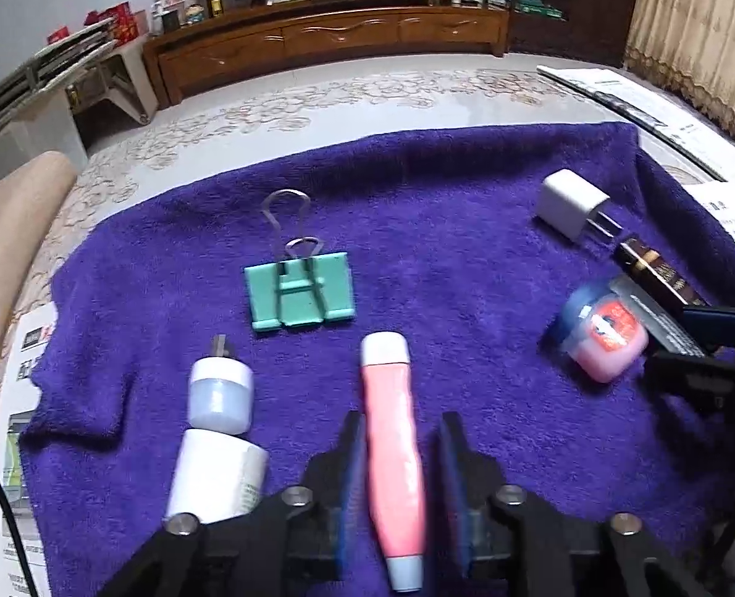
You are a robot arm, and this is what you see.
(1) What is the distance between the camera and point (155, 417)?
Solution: Approximately 5.2 in.
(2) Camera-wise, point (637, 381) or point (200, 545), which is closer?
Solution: Pretty sure it's point (200, 545).
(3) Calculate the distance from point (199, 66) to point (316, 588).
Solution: Around 78.7 in, point to point.
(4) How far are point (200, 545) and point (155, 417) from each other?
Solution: The distance is about 3.5 in.
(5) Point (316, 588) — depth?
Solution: I'd say 3.6 in.
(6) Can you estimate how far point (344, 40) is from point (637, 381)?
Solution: Roughly 76.3 in.
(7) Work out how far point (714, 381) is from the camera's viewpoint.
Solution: Around 3.5 in.
